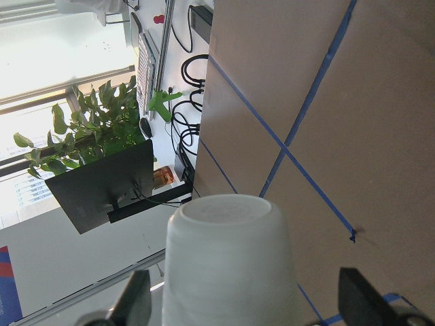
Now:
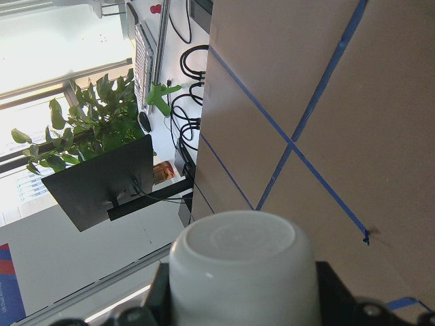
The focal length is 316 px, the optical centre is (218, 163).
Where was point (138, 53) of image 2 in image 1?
[141, 61]
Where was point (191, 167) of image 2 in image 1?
[190, 172]
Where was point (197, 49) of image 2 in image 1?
[198, 58]
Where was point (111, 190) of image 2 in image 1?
[111, 193]
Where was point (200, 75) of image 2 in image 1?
[200, 83]
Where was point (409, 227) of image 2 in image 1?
[391, 226]
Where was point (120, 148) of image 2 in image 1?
[122, 152]
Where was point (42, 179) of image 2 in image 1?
[45, 181]
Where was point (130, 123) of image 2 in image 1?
[131, 129]
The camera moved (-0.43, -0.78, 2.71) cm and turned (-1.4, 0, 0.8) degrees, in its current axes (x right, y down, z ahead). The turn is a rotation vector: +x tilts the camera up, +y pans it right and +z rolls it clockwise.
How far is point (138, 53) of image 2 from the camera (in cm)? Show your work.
Match in image 1: (141, 61)
Lens distortion: small
Without the rotation = (141, 61) rotated by (1.4, 0, -0.8) degrees = (139, 54)
Shift in x = 139 − 138 = 1 px, too small to triangulate
Depth by eye ≈ 111.0 cm
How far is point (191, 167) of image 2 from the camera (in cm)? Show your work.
Match in image 1: (190, 172)
Lens distortion: small
Without the rotation = (190, 172) rotated by (1.4, 0, -0.8) degrees = (190, 165)
Shift in y = 165 − 167 = -2 px, too small to triangulate
Depth by eye ≈ 112.6 cm
